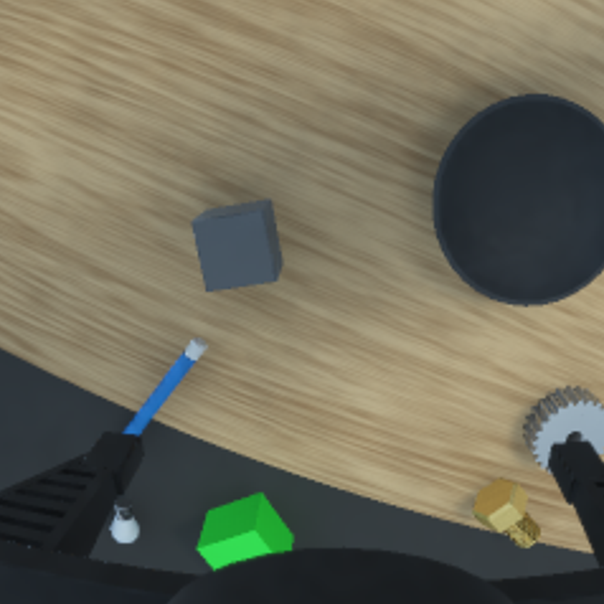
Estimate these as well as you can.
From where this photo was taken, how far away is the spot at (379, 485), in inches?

Looks like 14.1 inches.

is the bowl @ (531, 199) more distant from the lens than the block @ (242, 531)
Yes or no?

no

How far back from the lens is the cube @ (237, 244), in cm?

I'd say 27.4 centimetres.

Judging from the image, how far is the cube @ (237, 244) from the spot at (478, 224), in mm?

130 millimetres

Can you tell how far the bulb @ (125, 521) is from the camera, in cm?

I'd say 36.4 centimetres.

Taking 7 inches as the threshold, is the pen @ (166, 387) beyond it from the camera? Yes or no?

yes

